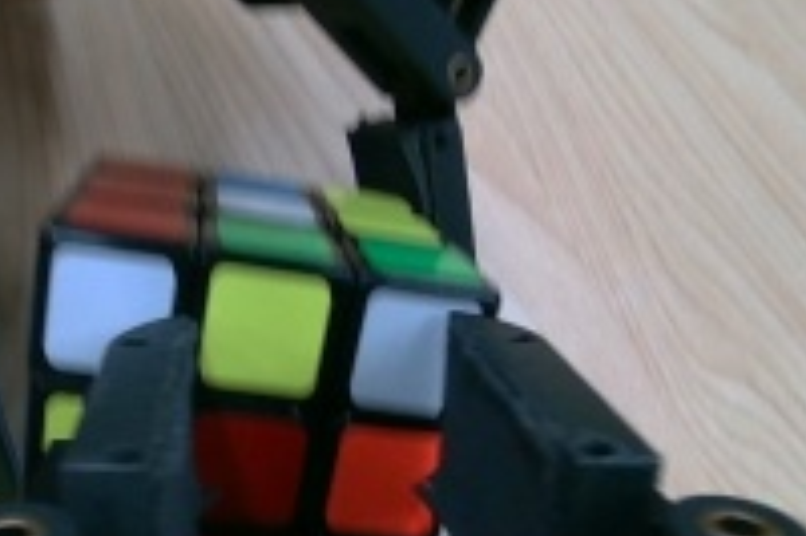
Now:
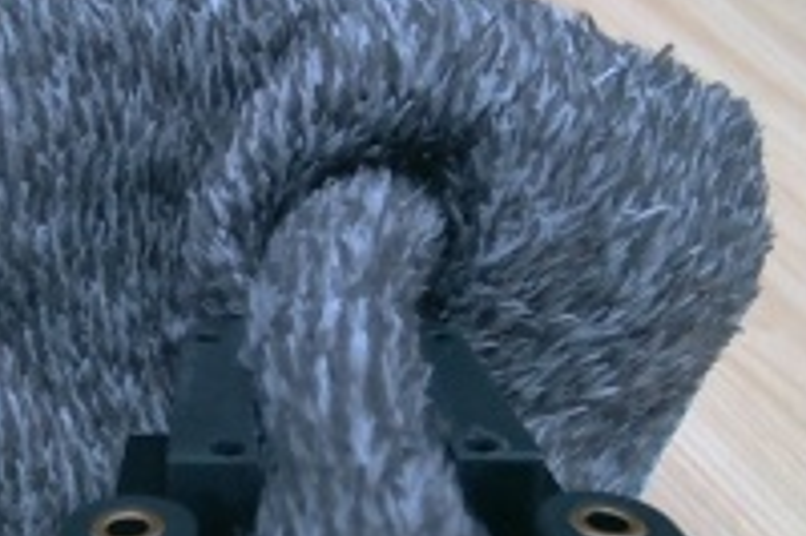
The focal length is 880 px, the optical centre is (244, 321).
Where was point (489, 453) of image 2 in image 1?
on the gripper
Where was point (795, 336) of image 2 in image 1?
out of view
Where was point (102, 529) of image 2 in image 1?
on the gripper
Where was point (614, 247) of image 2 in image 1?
out of view
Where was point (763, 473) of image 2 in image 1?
out of view
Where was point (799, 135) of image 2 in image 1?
out of view
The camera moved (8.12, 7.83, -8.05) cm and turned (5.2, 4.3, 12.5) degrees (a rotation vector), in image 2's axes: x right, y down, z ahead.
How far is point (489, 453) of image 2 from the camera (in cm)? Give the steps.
Match in image 1: it moves with the camera, so can't triangulate
Estimated depth ≈ 7.7 cm
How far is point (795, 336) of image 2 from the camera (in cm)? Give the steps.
Match in image 1: out of view, so can't triangulate
Estimated depth ≈ 25.2 cm
